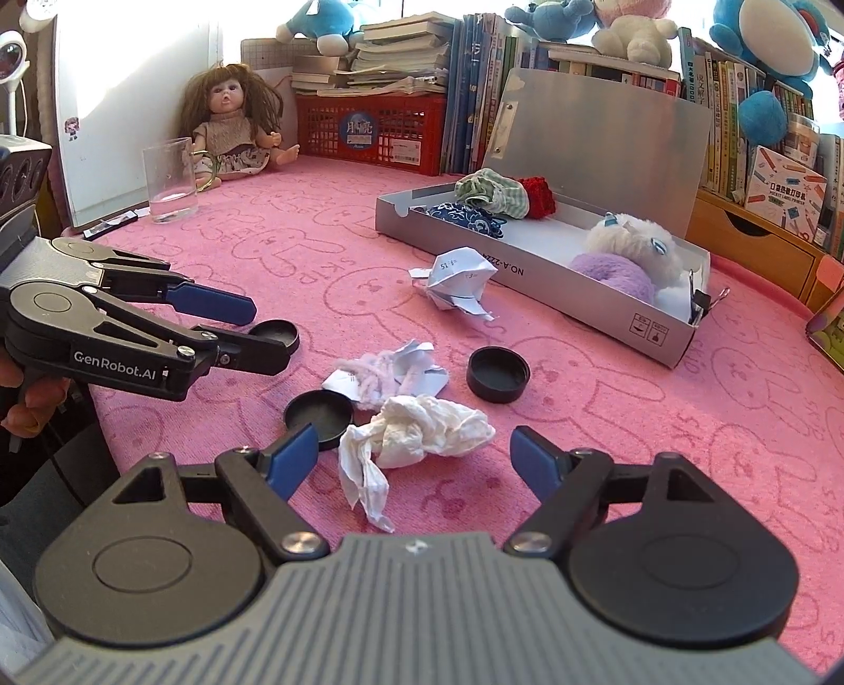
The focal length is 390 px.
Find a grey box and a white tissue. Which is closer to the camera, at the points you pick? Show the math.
Grey box: pixel (611, 146), depth ~ 44.0 cm
White tissue: pixel (411, 429), depth ~ 14.9 cm
Comparison: 14.9 < 44.0
Closer to the camera: white tissue
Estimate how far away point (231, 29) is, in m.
0.55
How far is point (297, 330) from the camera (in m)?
0.23
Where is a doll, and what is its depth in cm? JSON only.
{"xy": [230, 108], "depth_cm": 54.6}
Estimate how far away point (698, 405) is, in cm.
19.8
